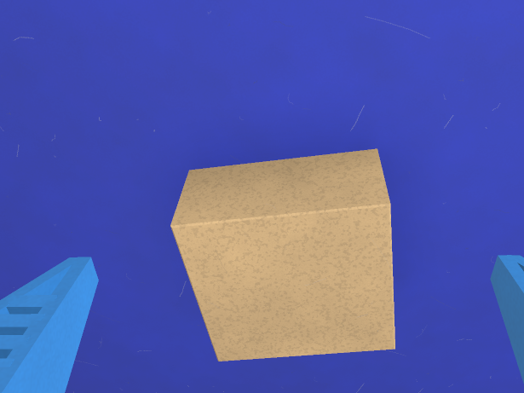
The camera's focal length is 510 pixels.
How far are the fingers' ends from the box @ <290, 255> in centimetres? Number only. -> 14.7
Tell me whether the jaws would still fall short of the point at <315, 370> once pushed 30 cm along their axis. -> No
How far should the hand move laterally to line up with the point at <401, 329> in centimetres? -> right 8.0
How far ahead of the fingertips is the point at <401, 329>, measured along the gripper's pointing direction in centimetres? Number only. -> 15.9
Need the left-right offset of the point at <315, 370> wrt the fingertips. Give it in centimetres. -> right 2.1
